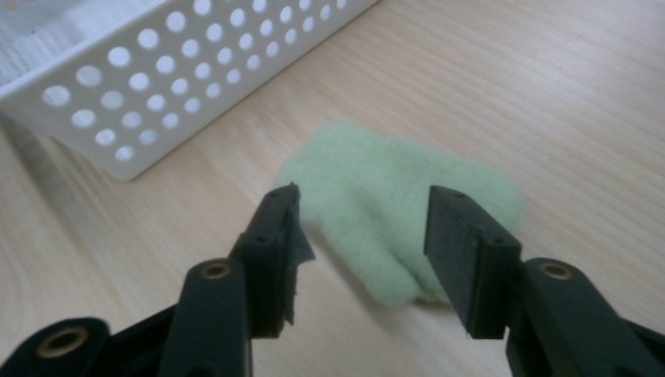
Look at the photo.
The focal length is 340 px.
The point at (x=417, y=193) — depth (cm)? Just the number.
17.6
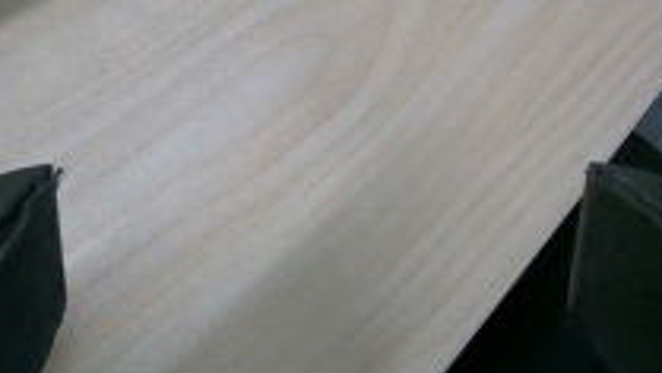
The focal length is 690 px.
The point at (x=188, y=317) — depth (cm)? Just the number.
11.5
